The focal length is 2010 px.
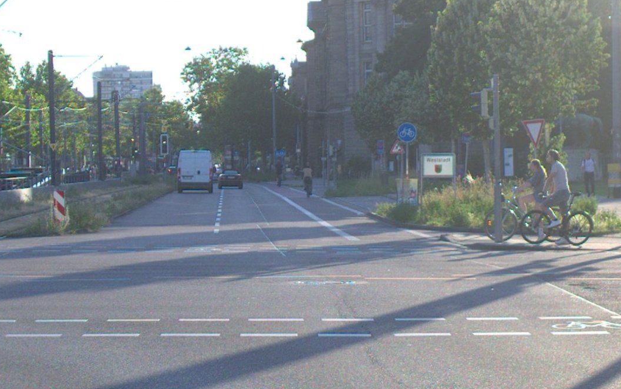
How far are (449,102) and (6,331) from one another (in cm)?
5244

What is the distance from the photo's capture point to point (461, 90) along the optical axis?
69892 mm

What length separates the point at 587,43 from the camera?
181 ft

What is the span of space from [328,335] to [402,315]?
229cm

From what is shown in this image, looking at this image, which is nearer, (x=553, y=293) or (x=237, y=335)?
(x=237, y=335)

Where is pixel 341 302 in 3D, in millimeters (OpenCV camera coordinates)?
(350, 1208, 22592)

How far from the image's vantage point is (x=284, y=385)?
46.2 feet

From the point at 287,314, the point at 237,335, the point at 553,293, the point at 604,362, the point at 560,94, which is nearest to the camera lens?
the point at 604,362

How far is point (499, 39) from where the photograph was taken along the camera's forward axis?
69122 millimetres

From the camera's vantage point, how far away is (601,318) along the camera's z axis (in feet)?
65.8

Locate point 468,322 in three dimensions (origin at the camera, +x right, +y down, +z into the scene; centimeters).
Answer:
(155, 125, 1971)

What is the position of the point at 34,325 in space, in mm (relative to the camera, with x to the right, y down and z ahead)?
(-2691, 1265, 19581)

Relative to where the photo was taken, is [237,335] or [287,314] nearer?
[237,335]

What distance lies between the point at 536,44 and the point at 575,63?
4.00ft

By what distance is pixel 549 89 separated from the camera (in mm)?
55757

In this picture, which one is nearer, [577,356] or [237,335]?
[577,356]

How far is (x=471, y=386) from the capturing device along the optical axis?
1409 cm

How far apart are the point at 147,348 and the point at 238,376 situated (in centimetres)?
232

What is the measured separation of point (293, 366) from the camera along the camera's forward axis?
50.7 ft

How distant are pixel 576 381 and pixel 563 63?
1626 inches

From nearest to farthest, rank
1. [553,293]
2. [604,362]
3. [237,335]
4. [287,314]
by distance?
[604,362]
[237,335]
[287,314]
[553,293]

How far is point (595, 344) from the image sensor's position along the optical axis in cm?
1742

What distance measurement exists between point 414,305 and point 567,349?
5.40 meters
